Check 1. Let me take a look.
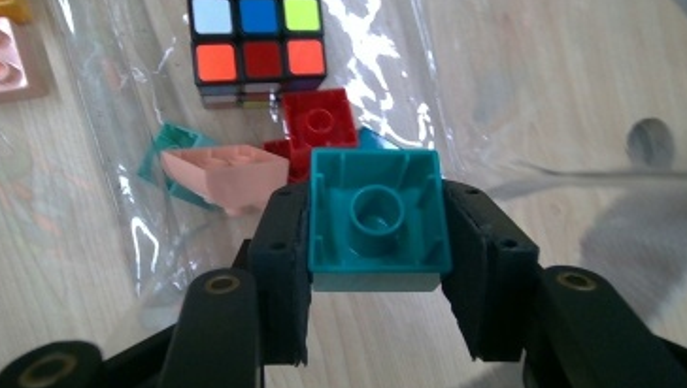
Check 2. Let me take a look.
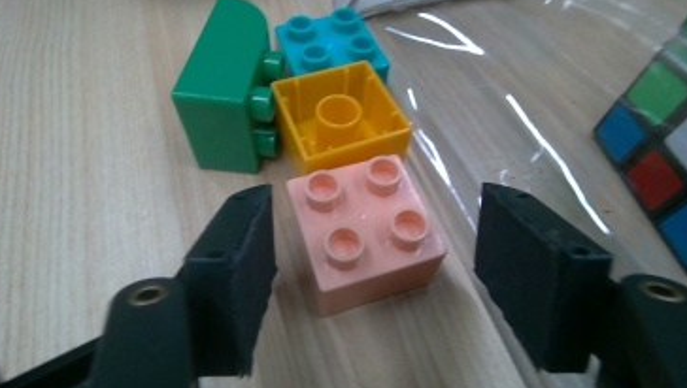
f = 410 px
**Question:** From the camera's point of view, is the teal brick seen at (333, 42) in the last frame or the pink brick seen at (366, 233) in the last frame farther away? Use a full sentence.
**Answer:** Comparing how far the pink brick seen at (366, 233) in the last frame and the teal brick seen at (333, 42) in the last frame are from the camera, the farther is the teal brick.

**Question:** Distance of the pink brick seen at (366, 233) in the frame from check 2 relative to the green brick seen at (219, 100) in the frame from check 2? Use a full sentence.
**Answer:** The direct distance between the green brick seen at (219, 100) in the frame from check 2 and the pink brick seen at (366, 233) in the frame from check 2 works out to 50 mm.

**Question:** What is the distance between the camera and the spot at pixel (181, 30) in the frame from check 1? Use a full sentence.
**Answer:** The spot at pixel (181, 30) in the frame from check 1 has a depth from the camera of 213 mm.

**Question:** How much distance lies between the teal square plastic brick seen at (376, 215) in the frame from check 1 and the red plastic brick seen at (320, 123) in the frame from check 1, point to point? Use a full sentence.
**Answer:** The red plastic brick seen at (320, 123) in the frame from check 1 lies at a distance from the teal square plastic brick seen at (376, 215) in the frame from check 1 of about 107 mm.

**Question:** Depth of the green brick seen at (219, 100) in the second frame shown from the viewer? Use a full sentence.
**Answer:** In camera coordinates, the green brick seen at (219, 100) in the second frame shown has a depth of 105 mm.

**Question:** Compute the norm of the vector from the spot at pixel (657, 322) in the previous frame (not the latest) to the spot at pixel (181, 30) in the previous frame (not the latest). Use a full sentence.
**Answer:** The Euclidean distance from the spot at pixel (657, 322) in the previous frame (not the latest) to the spot at pixel (181, 30) in the previous frame (not the latest) measures 386 mm.

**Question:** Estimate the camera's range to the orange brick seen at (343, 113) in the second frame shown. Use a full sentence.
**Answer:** The orange brick seen at (343, 113) in the second frame shown has a depth from the camera of 121 mm.

